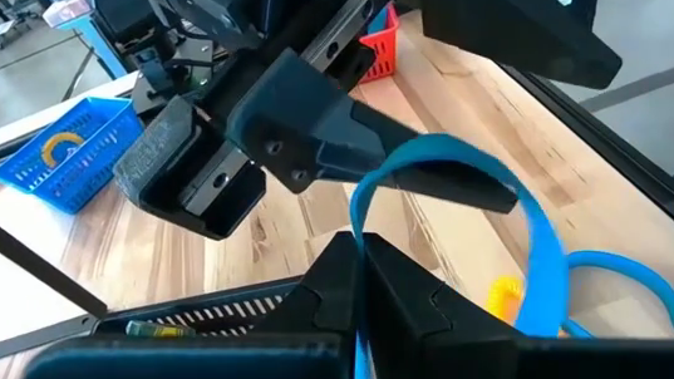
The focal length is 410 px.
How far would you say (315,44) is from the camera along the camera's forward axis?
0.472 feet

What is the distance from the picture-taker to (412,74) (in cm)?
43.6

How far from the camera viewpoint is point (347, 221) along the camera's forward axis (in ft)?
1.07

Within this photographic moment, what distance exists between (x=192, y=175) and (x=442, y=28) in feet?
0.35

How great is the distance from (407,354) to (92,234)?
17.28 inches

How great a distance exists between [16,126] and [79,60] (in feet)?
11.18

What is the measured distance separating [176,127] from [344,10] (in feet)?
0.24

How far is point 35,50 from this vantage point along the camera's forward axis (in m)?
4.00

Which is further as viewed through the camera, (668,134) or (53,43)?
(53,43)

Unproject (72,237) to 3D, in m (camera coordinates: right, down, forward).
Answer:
(-0.282, 0.052, 0.419)

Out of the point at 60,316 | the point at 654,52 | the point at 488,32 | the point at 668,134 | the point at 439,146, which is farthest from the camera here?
the point at 654,52

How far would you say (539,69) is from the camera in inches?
5.24

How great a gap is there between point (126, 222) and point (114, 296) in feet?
0.30

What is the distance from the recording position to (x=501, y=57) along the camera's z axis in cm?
14.3

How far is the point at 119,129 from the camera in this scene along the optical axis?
46.2cm

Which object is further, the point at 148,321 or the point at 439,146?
the point at 148,321

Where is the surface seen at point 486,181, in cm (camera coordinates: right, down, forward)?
(4.3, -0.2, 11.9)

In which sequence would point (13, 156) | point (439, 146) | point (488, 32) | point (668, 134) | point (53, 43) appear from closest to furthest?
point (439, 146) → point (488, 32) → point (13, 156) → point (668, 134) → point (53, 43)

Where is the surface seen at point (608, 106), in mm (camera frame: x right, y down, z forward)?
(946, -292, 1446)

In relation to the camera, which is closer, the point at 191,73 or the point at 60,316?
the point at 60,316

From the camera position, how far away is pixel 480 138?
0.34 metres

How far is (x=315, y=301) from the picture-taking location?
6.9 cm

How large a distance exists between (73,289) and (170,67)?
1.077 ft
